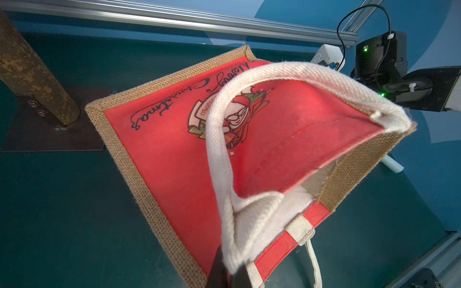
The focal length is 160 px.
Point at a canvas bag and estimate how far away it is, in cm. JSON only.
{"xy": [305, 131], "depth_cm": 8.3}
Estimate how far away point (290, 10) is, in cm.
47.9
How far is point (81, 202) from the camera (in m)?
0.261
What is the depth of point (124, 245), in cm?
25.5
